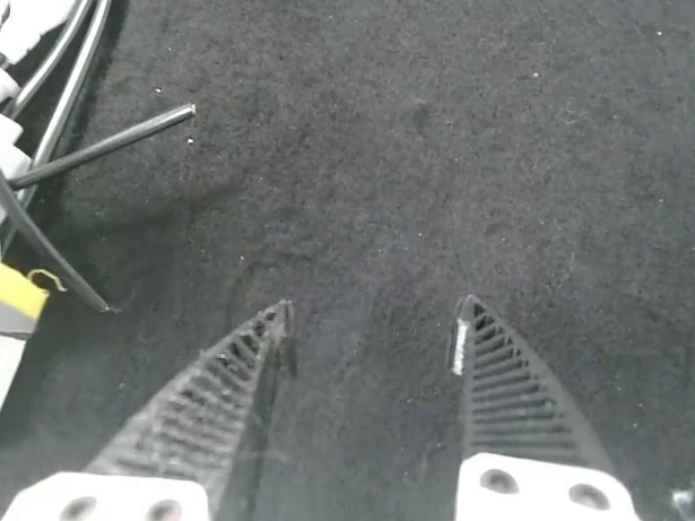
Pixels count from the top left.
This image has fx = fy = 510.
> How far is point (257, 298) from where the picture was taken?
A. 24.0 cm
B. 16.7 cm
B
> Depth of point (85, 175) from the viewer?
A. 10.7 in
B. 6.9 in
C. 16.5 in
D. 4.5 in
B
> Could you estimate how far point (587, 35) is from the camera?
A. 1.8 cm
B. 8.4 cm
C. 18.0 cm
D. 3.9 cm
C
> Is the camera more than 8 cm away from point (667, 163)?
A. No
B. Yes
B
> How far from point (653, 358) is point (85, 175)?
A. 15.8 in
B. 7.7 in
B
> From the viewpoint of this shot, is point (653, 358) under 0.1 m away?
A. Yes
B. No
B
